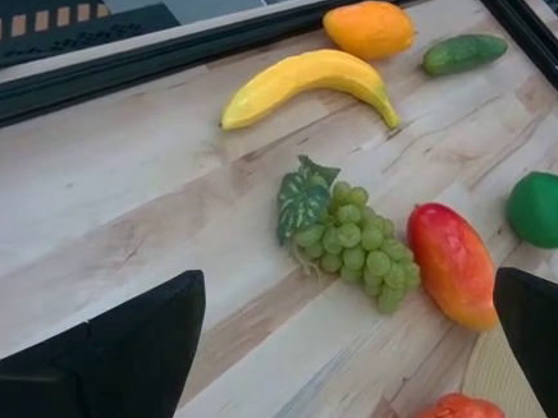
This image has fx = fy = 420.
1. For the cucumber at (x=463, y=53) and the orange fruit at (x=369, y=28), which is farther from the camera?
It would be the cucumber.
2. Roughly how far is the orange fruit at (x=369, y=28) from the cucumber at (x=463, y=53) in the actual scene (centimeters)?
About 15.0cm.
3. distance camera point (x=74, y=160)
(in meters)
Maybe 0.310m.
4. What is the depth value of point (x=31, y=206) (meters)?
Point (x=31, y=206) sits about 0.287m away.
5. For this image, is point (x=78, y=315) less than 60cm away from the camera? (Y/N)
Y
